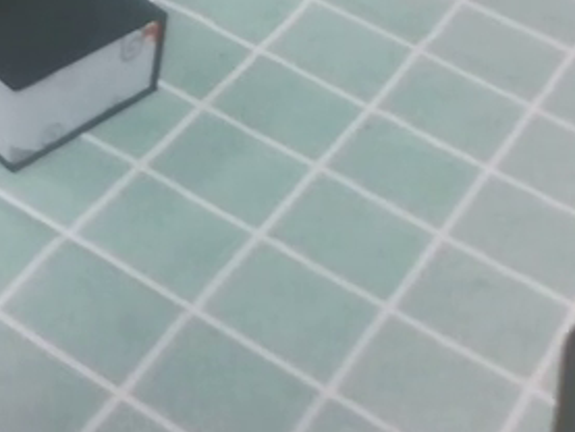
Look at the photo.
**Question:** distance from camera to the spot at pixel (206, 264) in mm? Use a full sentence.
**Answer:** Seen from the camera, the spot at pixel (206, 264) lies at a depth of 411 millimeters.

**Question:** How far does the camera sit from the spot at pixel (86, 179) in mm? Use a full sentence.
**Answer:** Looking through the camera, the spot at pixel (86, 179) is about 428 millimeters away.

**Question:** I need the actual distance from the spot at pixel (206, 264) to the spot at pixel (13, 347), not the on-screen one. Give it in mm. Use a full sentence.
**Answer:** The actual distance between the spot at pixel (206, 264) and the spot at pixel (13, 347) is close to 71 millimeters.

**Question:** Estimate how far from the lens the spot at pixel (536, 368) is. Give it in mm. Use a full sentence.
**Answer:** Measured from the camera, the spot at pixel (536, 368) is 406 millimeters away.

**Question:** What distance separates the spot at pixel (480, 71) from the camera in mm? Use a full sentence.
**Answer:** The estimated depth of the spot at pixel (480, 71) from the camera is 508 millimeters.

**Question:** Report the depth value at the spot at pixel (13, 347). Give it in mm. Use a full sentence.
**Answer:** The camera is separated from the spot at pixel (13, 347) by 375 millimeters.

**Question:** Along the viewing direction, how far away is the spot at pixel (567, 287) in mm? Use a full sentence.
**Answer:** From the look of it, the spot at pixel (567, 287) is 434 millimeters from the camera.

